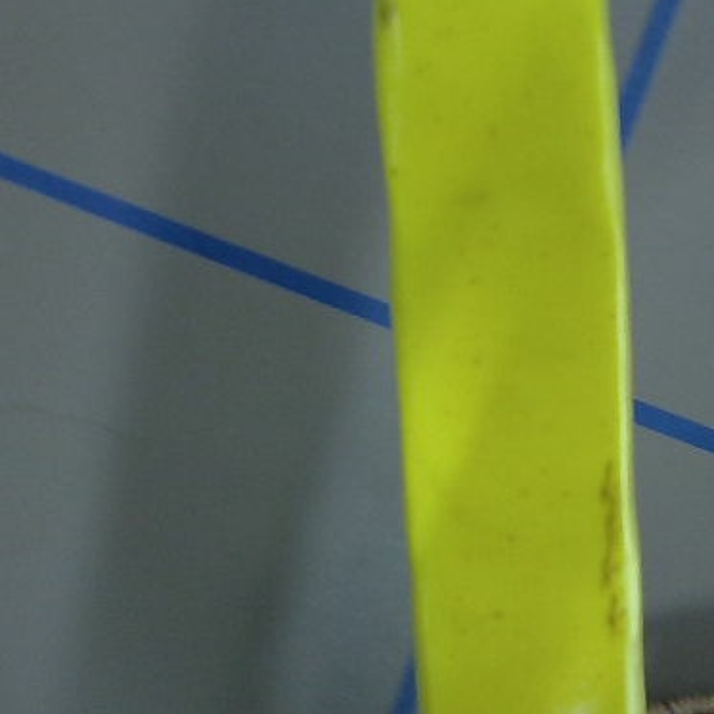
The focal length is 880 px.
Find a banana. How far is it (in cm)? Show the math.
Location: (490, 2)
Endpoints: (394, 325), (626, 310)
Size in the image = √((626 − 394)² + (325 − 310)²) = 232 px
True size ≈ 3.6 cm
Distance = focal length × true size ÷ size in the image = 880 × 3.6 ÷ 232 = 13.7 cm
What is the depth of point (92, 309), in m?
0.382
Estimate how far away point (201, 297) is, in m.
0.380
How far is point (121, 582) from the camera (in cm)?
39.7
